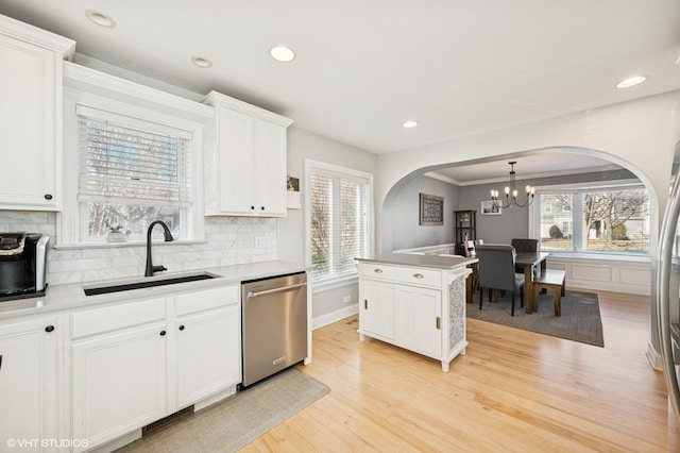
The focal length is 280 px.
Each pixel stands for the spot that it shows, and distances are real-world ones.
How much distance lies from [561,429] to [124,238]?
10.8 feet

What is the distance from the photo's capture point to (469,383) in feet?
7.51

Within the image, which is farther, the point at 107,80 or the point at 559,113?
the point at 559,113

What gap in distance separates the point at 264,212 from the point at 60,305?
58.1 inches

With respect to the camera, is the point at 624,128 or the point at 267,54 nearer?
the point at 267,54

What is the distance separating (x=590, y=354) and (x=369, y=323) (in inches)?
85.9

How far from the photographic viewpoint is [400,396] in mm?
2135

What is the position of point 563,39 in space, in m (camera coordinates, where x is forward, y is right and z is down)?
(1.75, 1.41, -1.18)

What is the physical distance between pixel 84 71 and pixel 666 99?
14.7 feet

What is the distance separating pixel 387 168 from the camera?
14.4ft

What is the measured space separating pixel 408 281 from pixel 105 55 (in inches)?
118

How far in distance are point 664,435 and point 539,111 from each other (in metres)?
2.67

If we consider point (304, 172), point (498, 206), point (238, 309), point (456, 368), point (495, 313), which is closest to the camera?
point (238, 309)

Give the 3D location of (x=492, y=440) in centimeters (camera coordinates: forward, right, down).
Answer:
(168, 93, 130)

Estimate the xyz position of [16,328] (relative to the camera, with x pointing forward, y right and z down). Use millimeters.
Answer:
(1298, -1519, 476)

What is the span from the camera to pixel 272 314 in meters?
2.29

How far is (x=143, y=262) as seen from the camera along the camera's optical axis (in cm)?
215

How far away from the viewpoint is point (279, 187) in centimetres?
270

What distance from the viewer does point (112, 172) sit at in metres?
2.06

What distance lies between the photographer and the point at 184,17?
1.58 metres

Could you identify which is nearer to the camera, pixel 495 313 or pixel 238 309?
pixel 238 309

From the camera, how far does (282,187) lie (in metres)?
2.71

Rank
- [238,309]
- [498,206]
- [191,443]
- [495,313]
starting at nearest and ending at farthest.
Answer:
[191,443]
[238,309]
[495,313]
[498,206]
